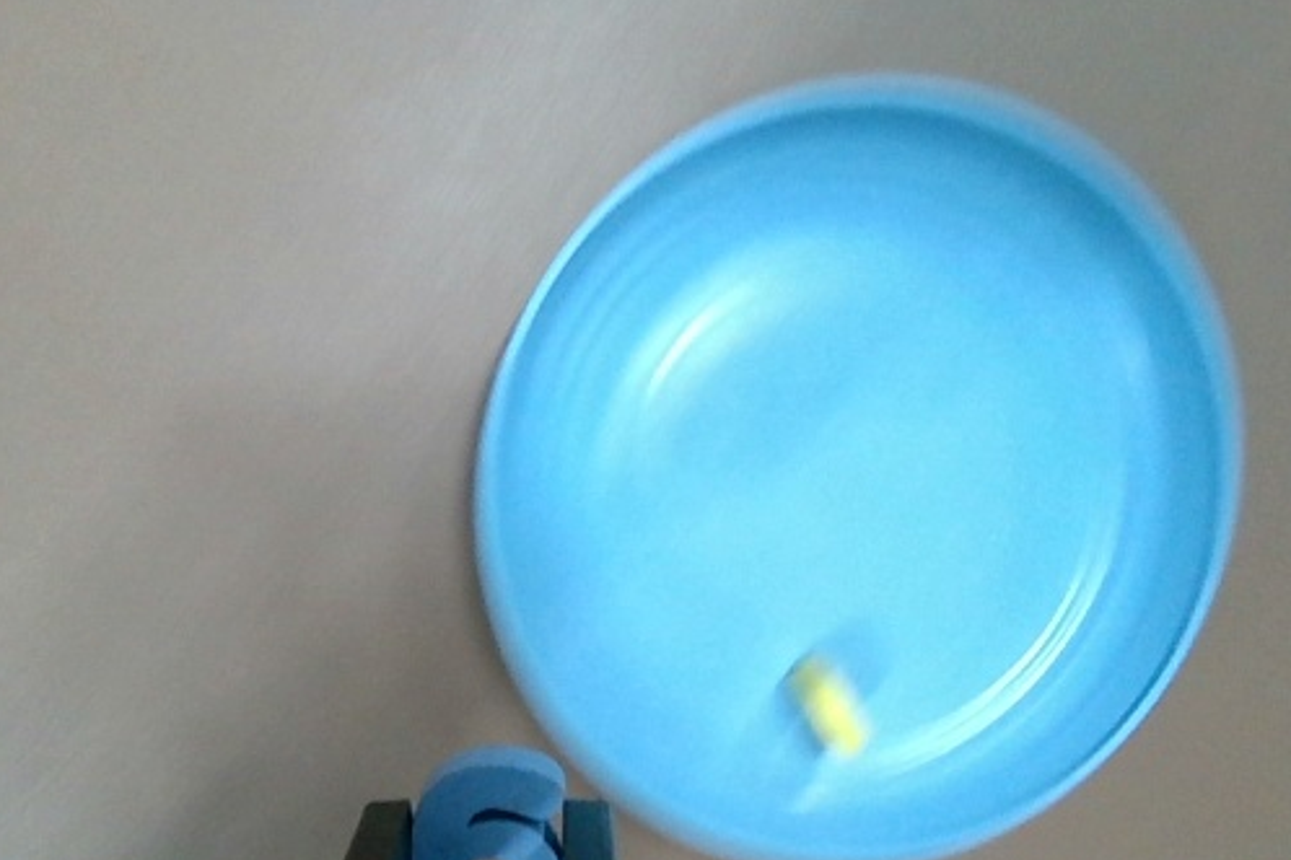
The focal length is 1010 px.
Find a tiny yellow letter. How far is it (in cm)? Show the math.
Pixel: (830, 703)
Endpoints: (801, 659), (855, 754)
Apparent size = sqrt((855 - 801)^2 + (754 - 659)^2) = 109 px
Actual size ≈ 2.9 cm
Depth = focal length * actual size / apparent size = 1010 * 2.9 / 109 = 26.9 cm
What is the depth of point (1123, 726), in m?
0.265
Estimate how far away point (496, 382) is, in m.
0.238
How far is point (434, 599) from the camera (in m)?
0.268
